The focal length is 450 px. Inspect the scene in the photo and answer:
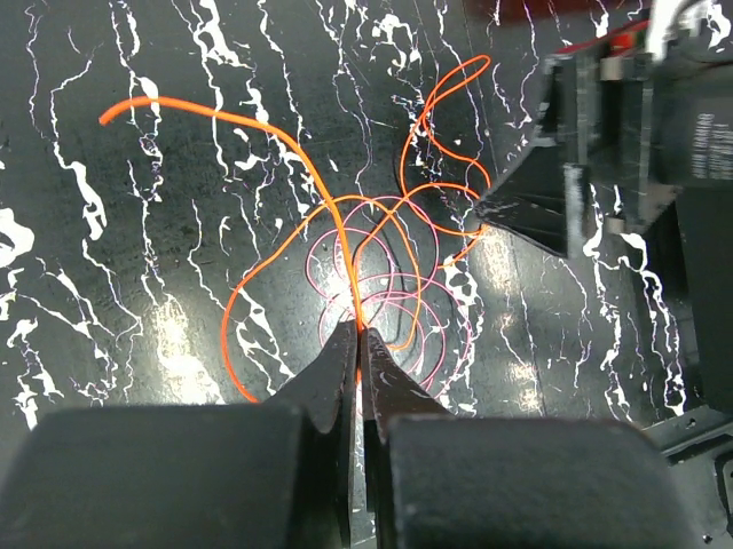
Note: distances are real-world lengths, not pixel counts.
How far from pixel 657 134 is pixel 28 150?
0.36 m

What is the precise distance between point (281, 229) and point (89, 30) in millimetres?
180

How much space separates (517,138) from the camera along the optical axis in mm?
366

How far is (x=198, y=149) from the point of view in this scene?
311 mm

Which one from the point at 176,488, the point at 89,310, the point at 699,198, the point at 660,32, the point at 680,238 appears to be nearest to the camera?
the point at 176,488

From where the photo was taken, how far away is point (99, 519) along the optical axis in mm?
29

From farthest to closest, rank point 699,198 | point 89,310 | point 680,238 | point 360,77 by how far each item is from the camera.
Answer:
point 680,238 → point 699,198 → point 360,77 → point 89,310

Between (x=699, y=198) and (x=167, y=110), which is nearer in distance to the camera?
(x=167, y=110)

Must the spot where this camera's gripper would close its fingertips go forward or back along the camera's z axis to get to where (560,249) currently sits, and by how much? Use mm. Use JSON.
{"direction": "forward", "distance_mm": 91}

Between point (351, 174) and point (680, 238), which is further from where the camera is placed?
point (680, 238)

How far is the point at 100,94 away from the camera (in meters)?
0.29

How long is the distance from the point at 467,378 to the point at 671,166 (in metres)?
0.22

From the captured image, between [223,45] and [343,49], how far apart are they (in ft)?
0.28

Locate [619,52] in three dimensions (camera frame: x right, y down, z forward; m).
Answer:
(0.109, -0.099, 0.192)

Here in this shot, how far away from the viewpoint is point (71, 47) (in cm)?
29.1

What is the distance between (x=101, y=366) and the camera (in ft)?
0.99

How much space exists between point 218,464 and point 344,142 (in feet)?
1.05

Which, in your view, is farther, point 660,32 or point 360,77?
point 360,77

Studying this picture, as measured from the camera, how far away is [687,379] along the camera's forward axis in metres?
0.42

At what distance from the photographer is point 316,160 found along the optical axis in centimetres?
33.0

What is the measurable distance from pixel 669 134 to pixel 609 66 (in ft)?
0.13

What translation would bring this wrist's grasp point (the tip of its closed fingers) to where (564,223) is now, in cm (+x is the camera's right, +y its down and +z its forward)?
(10.6, -4.9, 8.8)

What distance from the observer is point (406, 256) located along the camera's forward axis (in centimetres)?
34.8

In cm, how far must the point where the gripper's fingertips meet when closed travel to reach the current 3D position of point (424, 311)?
21.0

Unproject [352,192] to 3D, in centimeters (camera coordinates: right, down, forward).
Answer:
(-1.2, -6.5, 33.7)

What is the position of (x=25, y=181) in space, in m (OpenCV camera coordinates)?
(-0.223, -0.064, 0.288)

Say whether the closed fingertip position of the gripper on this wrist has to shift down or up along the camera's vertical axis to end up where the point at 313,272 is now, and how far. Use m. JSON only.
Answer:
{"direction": "up", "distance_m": 0.024}
